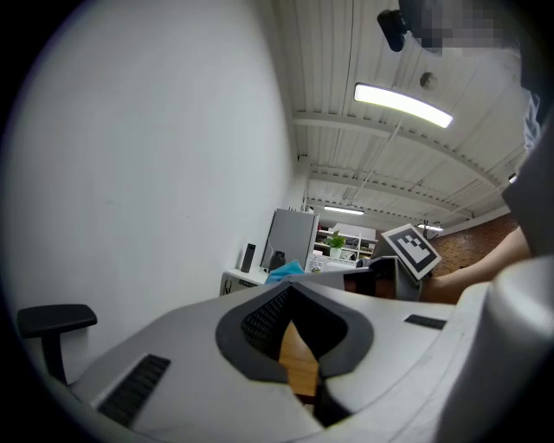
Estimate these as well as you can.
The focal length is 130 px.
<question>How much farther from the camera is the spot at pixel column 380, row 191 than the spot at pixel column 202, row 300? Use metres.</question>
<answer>Approximately 1.95 m.</answer>
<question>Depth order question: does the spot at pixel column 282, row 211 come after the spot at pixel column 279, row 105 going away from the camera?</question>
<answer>yes</answer>
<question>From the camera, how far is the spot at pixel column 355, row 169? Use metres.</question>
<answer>Maybe 2.42 m.</answer>
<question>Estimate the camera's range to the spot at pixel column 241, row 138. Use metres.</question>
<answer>About 0.72 m from the camera.</answer>
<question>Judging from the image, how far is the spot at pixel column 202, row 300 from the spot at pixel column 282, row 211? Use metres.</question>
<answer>It's about 1.22 m.</answer>
